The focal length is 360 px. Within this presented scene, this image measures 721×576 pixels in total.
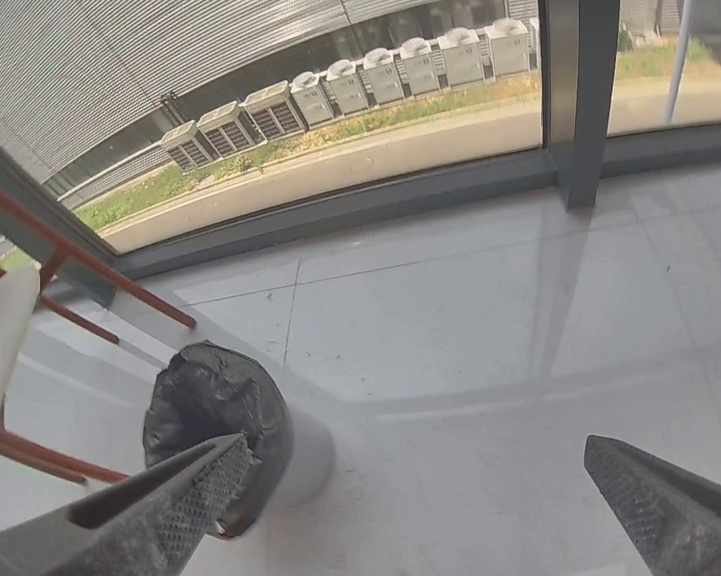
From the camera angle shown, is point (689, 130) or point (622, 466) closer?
point (622, 466)

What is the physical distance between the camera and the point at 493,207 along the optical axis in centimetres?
75.0

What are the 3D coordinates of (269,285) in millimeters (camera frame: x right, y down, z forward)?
(-224, -6, 887)

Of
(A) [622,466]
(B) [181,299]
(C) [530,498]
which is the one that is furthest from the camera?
(B) [181,299]

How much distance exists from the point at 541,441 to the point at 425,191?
56.1 centimetres

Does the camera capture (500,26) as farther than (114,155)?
No

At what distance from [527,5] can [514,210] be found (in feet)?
1.358

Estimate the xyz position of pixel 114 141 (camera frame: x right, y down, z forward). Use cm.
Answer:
(-62.7, -35.3, 78.6)

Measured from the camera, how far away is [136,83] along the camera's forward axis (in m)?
0.658

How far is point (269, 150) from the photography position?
80.5 centimetres

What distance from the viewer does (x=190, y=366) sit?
51.7 centimetres

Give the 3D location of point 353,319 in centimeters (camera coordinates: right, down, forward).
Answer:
(-1.5, 6.4, 74.6)

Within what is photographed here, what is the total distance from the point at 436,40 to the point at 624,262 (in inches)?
21.69

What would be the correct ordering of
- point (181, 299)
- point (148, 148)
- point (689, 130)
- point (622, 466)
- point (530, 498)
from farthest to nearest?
point (181, 299) > point (148, 148) > point (689, 130) > point (530, 498) > point (622, 466)

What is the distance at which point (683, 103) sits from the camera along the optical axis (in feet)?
1.792

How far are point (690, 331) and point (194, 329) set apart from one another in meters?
1.093

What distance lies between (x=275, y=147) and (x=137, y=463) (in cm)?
82.4

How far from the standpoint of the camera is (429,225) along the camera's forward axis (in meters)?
0.793

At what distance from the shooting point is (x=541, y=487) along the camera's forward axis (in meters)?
0.464

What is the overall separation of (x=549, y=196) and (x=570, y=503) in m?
0.608

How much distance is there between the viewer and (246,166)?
84.9cm

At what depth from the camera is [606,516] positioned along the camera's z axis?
1.317ft

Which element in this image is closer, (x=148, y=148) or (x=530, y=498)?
(x=530, y=498)
